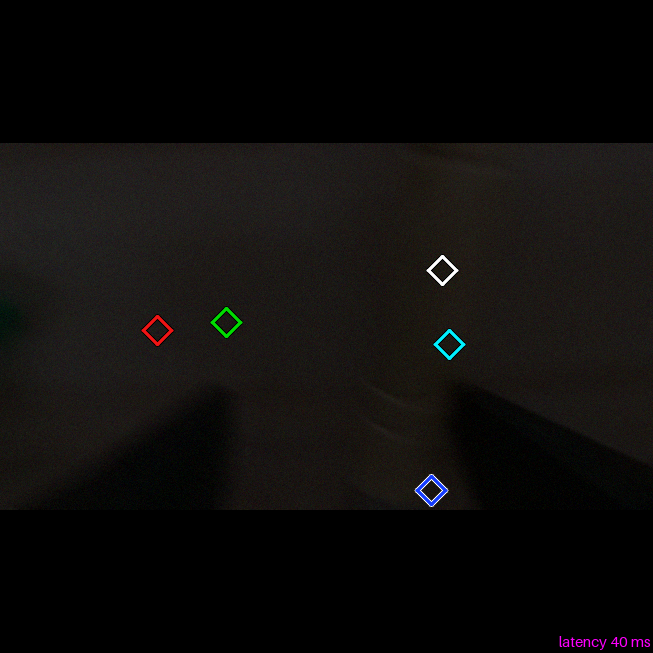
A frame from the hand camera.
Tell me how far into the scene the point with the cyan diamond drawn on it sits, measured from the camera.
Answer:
0.098 m.
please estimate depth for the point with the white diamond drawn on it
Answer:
0.092 m.
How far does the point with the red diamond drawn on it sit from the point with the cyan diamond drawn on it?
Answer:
0.066 m.
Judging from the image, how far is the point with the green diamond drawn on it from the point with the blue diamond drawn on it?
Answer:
0.061 m.
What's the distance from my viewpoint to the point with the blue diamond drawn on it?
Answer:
0.121 m.
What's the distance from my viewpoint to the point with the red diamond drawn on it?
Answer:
0.118 m.
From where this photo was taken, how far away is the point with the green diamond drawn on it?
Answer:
0.115 m.
